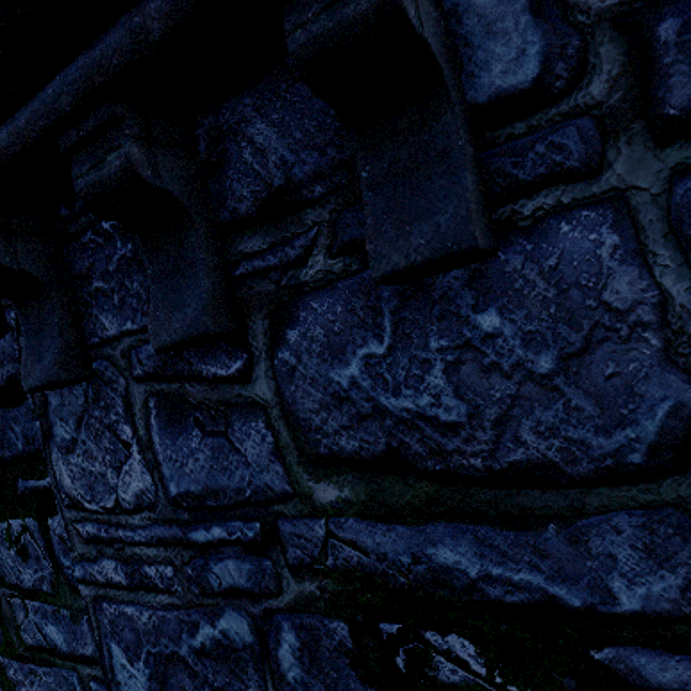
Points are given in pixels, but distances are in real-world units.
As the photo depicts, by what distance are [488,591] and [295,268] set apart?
4.17 feet

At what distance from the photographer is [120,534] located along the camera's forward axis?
2788mm

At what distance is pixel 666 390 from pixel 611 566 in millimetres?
530

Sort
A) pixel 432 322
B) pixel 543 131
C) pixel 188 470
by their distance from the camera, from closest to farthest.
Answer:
pixel 543 131 → pixel 432 322 → pixel 188 470

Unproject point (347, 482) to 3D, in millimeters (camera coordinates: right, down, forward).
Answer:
(1, 507, 2065)

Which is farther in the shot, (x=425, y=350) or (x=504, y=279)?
(x=425, y=350)

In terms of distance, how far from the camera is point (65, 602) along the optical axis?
314 centimetres

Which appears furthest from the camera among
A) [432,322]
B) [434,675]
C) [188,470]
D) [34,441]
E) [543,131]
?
[34,441]

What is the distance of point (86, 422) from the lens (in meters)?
2.81

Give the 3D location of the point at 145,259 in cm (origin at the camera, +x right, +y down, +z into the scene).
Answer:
(-81, -34, 226)

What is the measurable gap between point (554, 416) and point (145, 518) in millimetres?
1964

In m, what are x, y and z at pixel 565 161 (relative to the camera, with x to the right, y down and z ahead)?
(0.57, -0.48, 1.61)

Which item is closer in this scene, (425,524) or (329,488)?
(425,524)

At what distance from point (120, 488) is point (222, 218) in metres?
1.47

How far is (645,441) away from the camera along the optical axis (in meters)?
1.58

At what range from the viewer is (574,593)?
1.72 m

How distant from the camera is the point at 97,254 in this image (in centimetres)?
260

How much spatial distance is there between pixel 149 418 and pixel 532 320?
5.69 feet

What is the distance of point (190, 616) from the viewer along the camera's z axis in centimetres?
260

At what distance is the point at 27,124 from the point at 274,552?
1.89 meters

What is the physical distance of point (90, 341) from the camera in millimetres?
2711

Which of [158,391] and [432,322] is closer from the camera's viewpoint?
[432,322]

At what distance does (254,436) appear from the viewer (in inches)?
88.9
